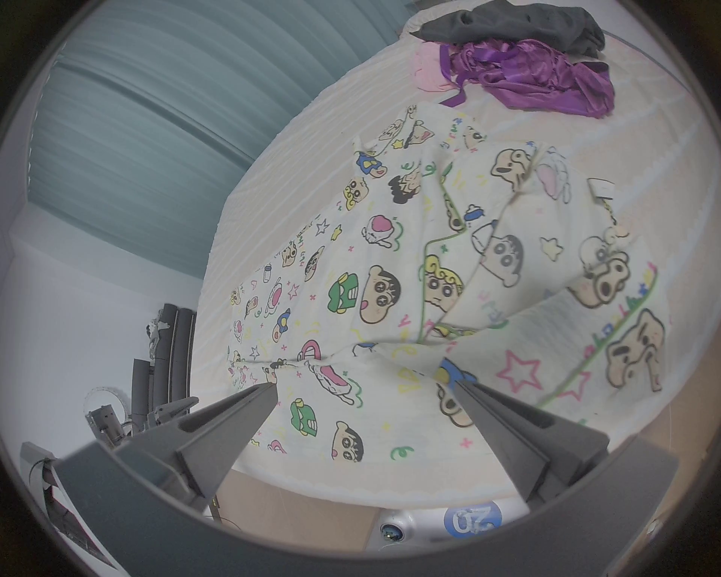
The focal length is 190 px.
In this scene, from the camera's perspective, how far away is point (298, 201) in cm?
37.3

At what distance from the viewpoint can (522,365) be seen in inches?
3.21

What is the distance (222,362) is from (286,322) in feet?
0.89

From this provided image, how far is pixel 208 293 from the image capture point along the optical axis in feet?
2.11

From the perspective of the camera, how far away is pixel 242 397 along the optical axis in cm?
6.6

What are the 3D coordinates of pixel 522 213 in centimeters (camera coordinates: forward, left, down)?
(12.9, -13.9, -6.4)

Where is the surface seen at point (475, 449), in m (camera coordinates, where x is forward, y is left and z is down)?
(0.096, -0.079, 0.109)

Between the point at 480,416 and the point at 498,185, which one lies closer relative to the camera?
the point at 480,416

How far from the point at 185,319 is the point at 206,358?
1738 millimetres

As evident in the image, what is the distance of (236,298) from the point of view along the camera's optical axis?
41.4cm

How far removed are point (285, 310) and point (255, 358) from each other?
4.03 inches

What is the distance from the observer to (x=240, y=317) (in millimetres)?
374

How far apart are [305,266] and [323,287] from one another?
63mm

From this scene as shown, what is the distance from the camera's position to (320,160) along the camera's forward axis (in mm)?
387

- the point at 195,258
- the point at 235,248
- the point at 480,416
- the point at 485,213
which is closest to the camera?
the point at 480,416

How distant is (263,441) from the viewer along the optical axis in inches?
8.31

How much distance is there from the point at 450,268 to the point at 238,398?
16.8 cm

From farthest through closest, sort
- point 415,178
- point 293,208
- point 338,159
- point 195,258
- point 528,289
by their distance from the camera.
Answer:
point 195,258 > point 293,208 > point 338,159 > point 415,178 > point 528,289

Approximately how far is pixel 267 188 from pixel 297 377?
1.965 feet

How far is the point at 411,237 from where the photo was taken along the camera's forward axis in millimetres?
184

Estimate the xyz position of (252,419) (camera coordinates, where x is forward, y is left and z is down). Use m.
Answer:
(0.064, 0.044, 0.054)

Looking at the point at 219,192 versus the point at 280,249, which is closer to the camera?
the point at 280,249

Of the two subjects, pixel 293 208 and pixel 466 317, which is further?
pixel 293 208
